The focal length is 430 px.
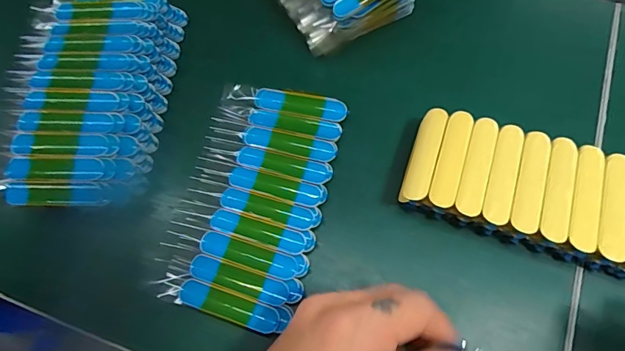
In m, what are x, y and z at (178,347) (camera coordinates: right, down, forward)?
(-0.077, 0.099, 0.252)

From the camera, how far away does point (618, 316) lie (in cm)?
24.6

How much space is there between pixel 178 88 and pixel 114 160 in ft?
0.25

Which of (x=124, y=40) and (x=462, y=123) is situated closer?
(x=462, y=123)

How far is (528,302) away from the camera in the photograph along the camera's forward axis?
25.2 centimetres

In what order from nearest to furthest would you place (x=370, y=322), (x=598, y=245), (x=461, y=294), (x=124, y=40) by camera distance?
(x=370, y=322) < (x=598, y=245) < (x=461, y=294) < (x=124, y=40)

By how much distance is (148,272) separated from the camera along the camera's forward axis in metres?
0.27

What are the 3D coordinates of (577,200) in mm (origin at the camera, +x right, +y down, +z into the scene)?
(150, 14, 243)

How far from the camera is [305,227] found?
27.0 cm

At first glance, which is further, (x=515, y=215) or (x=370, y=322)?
(x=515, y=215)

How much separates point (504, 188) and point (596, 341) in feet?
0.33

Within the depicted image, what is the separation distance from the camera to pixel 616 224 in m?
0.24

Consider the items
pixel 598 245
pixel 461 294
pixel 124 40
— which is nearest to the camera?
pixel 598 245

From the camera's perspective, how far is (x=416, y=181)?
0.26m

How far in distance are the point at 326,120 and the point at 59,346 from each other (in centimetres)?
84.1

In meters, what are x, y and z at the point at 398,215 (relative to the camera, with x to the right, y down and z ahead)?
(0.055, 0.026, 0.276)

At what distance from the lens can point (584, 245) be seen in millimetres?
233

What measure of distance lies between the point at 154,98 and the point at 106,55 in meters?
0.04

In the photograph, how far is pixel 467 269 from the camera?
263mm

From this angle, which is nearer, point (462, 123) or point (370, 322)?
point (370, 322)

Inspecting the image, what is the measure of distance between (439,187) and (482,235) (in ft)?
0.15

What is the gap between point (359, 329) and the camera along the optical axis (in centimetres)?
18.0

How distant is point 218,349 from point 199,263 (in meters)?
0.05
